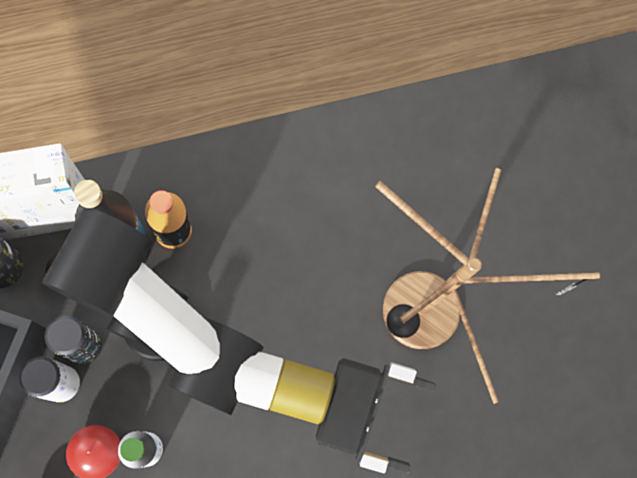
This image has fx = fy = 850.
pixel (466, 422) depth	51.0 in
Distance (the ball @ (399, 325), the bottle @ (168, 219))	14.7 in
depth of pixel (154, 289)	34.8 in
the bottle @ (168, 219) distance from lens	47.4 in
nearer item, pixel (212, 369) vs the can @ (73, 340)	pixel (212, 369)
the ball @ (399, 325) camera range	41.1 in
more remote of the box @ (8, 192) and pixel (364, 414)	the box @ (8, 192)
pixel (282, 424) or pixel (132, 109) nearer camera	pixel (282, 424)
